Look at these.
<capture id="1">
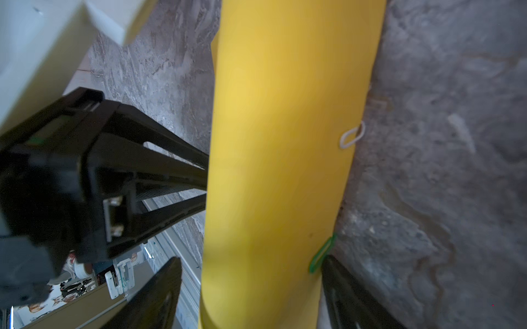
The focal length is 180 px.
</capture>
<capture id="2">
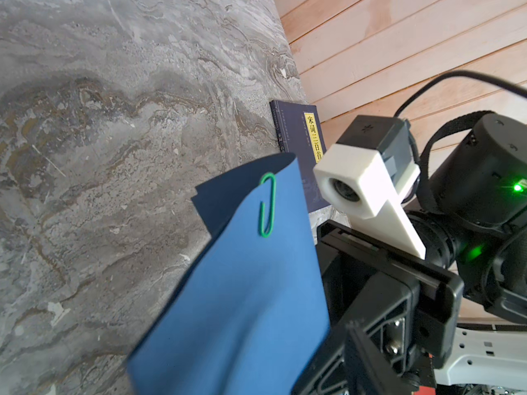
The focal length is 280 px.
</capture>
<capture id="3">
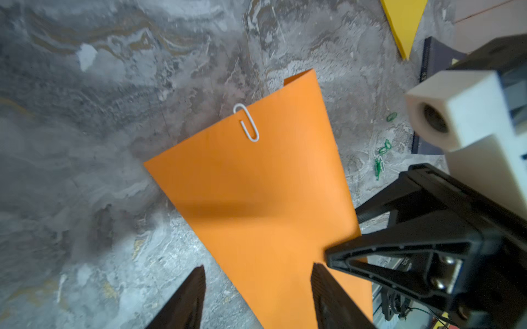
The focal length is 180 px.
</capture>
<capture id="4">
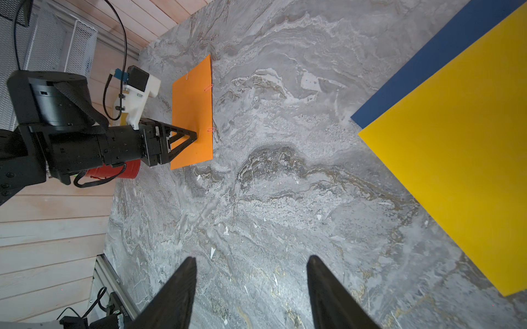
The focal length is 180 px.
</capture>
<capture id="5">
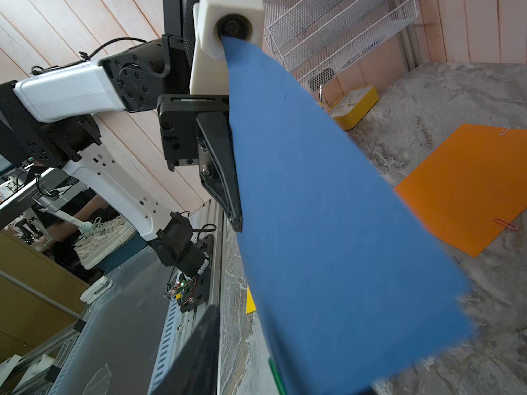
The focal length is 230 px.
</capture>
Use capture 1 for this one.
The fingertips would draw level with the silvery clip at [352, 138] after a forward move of 1.2 centimeters.
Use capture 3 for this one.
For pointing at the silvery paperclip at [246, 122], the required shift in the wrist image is up.
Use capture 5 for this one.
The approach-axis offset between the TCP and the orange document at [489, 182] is 22.9 centimeters.
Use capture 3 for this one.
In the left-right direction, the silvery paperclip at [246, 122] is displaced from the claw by 0.7 centimeters left.
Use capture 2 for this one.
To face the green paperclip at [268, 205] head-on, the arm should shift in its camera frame up.
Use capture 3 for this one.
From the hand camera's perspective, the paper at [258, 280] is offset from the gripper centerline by 4.3 centimeters down.
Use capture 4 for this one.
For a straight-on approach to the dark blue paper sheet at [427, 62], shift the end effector 16.6 centimeters right and 8.9 centimeters up.
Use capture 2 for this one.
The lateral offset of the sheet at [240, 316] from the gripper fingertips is 1.5 centimeters left.
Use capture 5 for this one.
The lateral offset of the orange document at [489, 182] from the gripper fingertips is 31.3 centimeters right.
